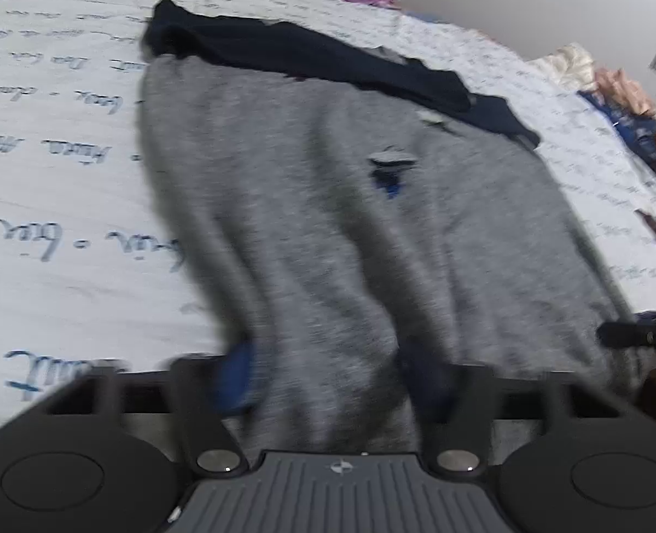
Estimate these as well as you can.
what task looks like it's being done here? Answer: it looks like the grey garment is being handled, probably to fold it or straighten it out.
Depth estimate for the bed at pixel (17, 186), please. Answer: I'd say 0.153 m.
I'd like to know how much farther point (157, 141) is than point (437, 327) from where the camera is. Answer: Close to 0.044 m.
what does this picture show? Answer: a black gripper at the edge of a grey piece of clothing with dark trim, lying on a white sheet with blue script on it.
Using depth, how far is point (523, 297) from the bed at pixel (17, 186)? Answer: It comes to 0.277 m.
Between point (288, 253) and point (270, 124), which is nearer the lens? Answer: Pretty sure it's point (288, 253).
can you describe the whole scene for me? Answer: a grey garment with dark navy trim is spread out on a white sheet printed with blue cursive writing. a black two-fingered gripper reaches in from the bottom edge, right up against the fabric. some other bunched-up cloth can be seen in the background at the upper right, near a plain pale wall.
